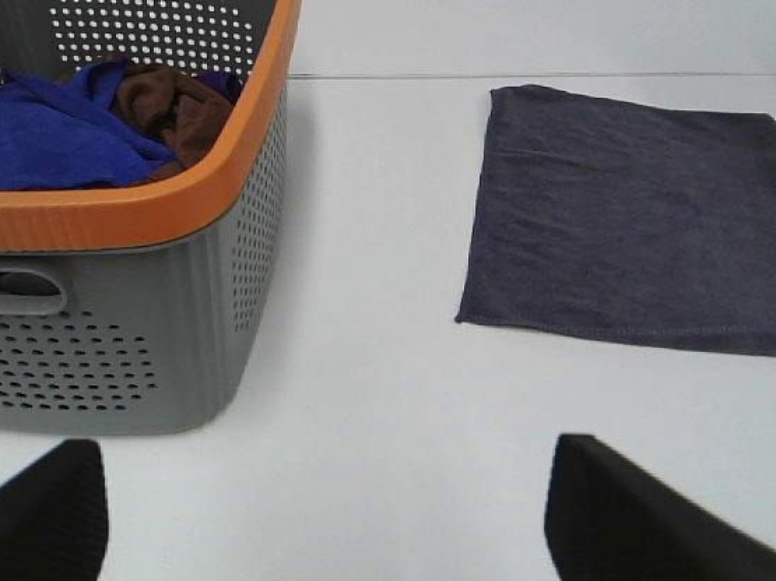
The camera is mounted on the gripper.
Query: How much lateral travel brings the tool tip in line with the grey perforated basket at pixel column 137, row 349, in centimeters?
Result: 9.1 left
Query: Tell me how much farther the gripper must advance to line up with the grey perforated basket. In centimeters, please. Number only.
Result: 21.4
